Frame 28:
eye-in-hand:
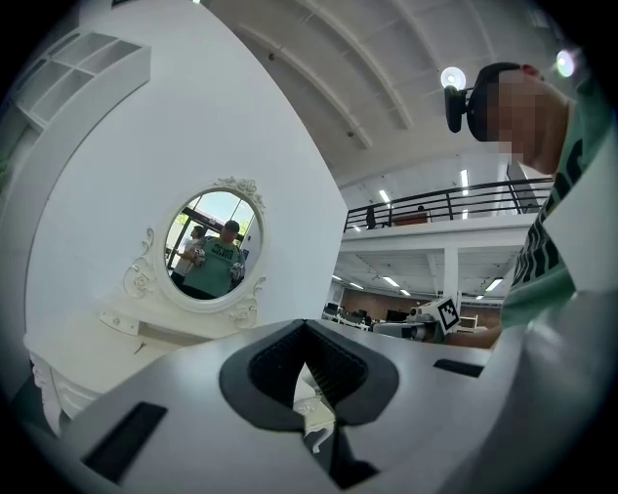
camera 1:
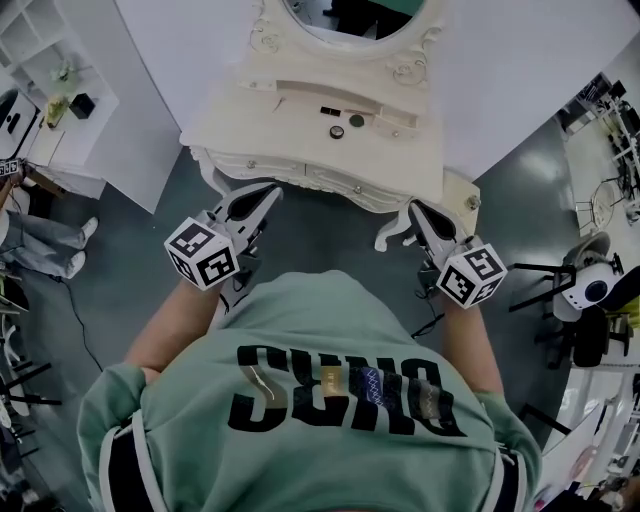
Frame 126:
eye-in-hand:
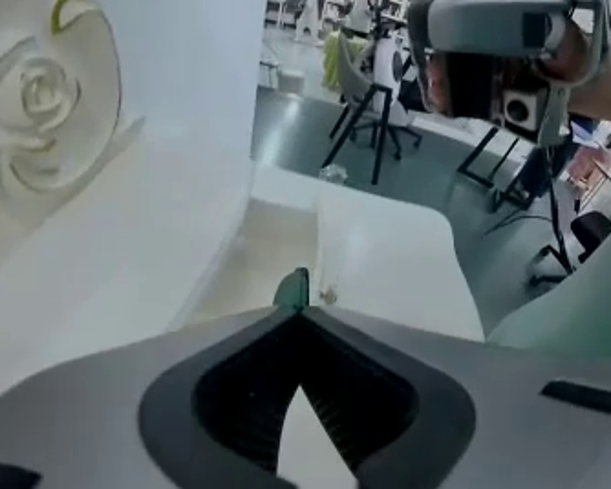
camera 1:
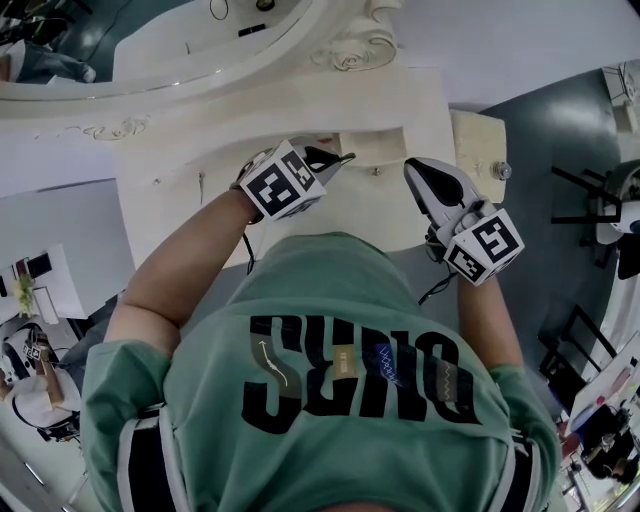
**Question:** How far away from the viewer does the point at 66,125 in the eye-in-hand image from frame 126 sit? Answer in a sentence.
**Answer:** The camera is separated from the point at 66,125 in the eye-in-hand image from frame 126 by 14.9 centimetres.

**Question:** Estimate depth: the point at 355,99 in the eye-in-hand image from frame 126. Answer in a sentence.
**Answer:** Measured from the camera, the point at 355,99 in the eye-in-hand image from frame 126 is 127.8 centimetres away.

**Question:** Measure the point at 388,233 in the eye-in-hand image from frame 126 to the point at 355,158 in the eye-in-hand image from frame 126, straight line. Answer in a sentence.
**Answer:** A string stretched from the point at 388,233 in the eye-in-hand image from frame 126 to the point at 355,158 in the eye-in-hand image from frame 126 would measure 142.4 centimetres.

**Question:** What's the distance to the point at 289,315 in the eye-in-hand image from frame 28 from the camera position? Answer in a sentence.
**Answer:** From the lens, the point at 289,315 in the eye-in-hand image from frame 28 is about 91.0 centimetres away.

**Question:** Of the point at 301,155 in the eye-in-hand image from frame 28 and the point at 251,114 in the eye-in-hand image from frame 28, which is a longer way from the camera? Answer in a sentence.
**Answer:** Depth comparison of the point at 301,155 in the eye-in-hand image from frame 28 and the point at 251,114 in the eye-in-hand image from frame 28: the farther is the point at 301,155 in the eye-in-hand image from frame 28.

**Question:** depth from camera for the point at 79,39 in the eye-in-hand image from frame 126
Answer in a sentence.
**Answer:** The camera sees the point at 79,39 in the eye-in-hand image from frame 126 at a depth of 12.3 centimetres.

